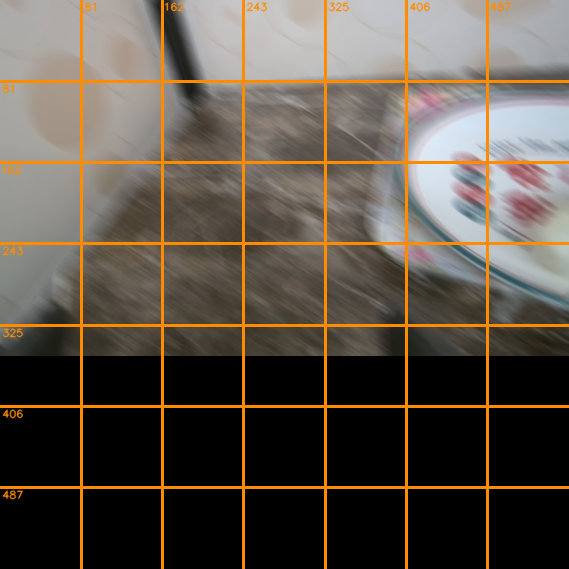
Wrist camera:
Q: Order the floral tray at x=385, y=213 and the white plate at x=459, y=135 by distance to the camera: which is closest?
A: the floral tray
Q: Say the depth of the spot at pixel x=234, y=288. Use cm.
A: 24.8cm
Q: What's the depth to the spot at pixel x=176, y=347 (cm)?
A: 22.0cm
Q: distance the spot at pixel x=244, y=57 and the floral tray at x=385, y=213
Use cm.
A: 34.4cm
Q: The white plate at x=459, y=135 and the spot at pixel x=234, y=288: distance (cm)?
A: 23.4cm
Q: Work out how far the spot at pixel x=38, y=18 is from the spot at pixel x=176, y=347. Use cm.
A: 33.2cm
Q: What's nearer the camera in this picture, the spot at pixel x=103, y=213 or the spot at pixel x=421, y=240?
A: the spot at pixel x=421, y=240
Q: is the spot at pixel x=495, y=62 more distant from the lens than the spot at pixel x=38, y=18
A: yes
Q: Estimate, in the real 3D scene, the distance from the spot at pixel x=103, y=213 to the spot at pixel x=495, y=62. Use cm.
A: 53.2cm
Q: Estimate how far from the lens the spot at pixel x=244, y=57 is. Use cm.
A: 49.7cm
